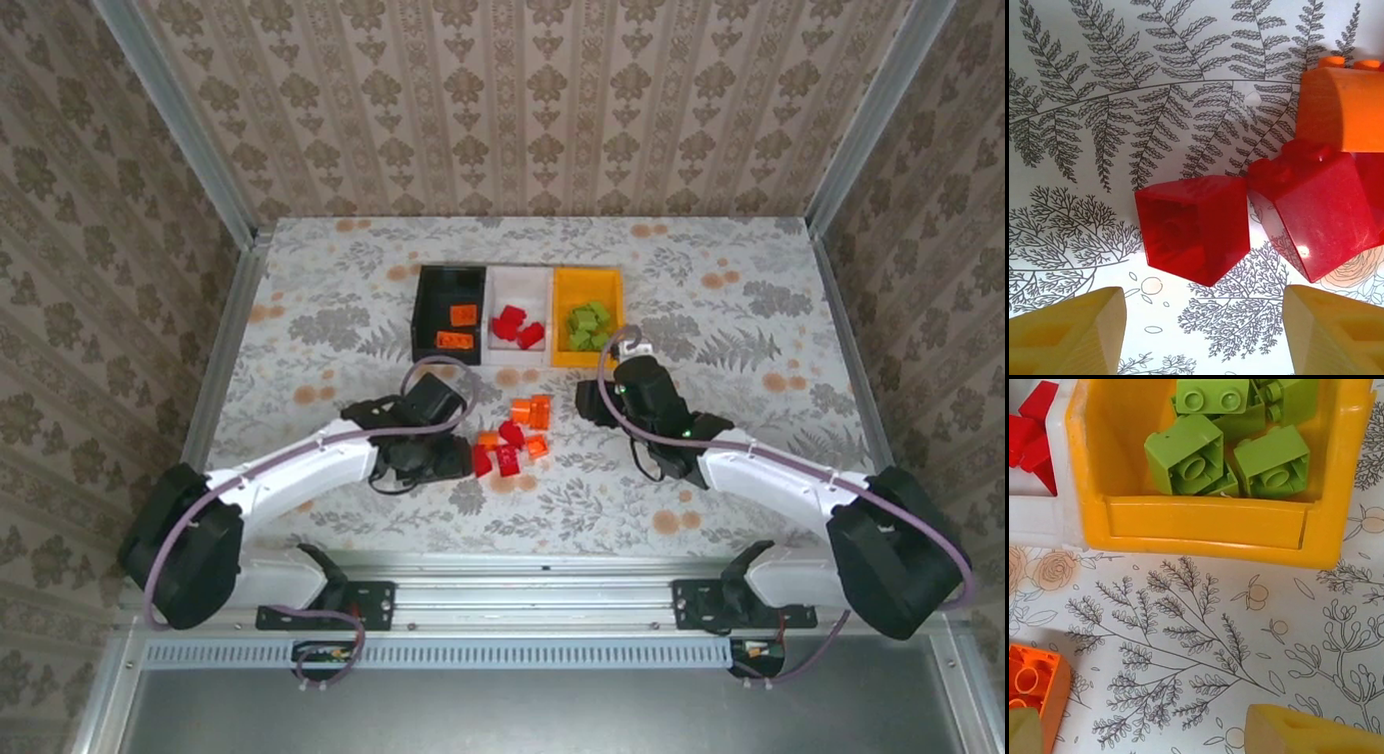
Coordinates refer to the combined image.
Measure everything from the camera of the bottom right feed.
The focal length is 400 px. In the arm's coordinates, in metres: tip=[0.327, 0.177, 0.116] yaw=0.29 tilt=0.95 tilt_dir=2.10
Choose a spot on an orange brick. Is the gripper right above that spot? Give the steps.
Orange brick: pixel (1023, 691)
Spot straight below the gripper: (1213, 748)
Offset right in the image ≈ -0.087 m
Offset up in the image ≈ 0.028 m
Image right, in the arm's axes = (cos(yaw), sin(yaw)) = (cos(0.29), sin(0.29)) = (0.958, 0.286)
Image up, in the arm's axes = (-sin(yaw), cos(yaw)) = (-0.286, 0.958)
Move = offset right × image right + offset up × image up = -0.087 × (0.958, 0.286) + 0.028 × (-0.286, 0.958) = (-0.091, 0.002) m
Goal = tip + move = (0.327, 0.177) + (-0.091, 0.002) = (0.236, 0.179) m
Length of the move = √((-0.091)² + 0.002²) = 0.091 m
Lined up (within 0.02 m)? 0.091 ≥ 0.02, so no
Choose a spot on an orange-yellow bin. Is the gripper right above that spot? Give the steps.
Orange-yellow bin: pixel (1218, 521)
Spot straight below the gripper: (1213, 748)
Offset right in the image ≈ 0.018 m
Offset up in the image ≈ 0.089 m
Image right, in the arm's axes = (cos(yaw), sin(yaw)) = (cos(0.29), sin(0.29)) = (0.958, 0.286)
Image up, in the arm's axes = (-sin(yaw), cos(yaw)) = (-0.286, 0.958)
Move = offset right × image right + offset up × image up = 0.018 × (0.958, 0.286) + 0.089 × (-0.286, 0.958) = (-0.008, 0.090) m
Goal = tip + move = (0.327, 0.177) + (-0.008, 0.090) = (0.319, 0.267) m
Length of the move = √((-0.008)² + 0.090²) = 0.090 m
Lined up (within 0.02 m)? 0.090 ≥ 0.02, so no
